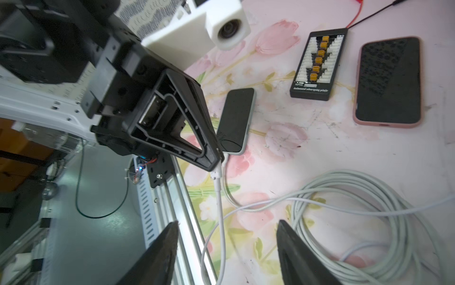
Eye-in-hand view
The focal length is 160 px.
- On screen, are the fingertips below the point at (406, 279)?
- no
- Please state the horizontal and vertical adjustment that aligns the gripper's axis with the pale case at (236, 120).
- right: 2.2 cm / down: 3.3 cm
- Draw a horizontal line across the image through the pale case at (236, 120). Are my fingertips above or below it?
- below
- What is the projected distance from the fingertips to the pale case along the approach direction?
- 26.6 cm
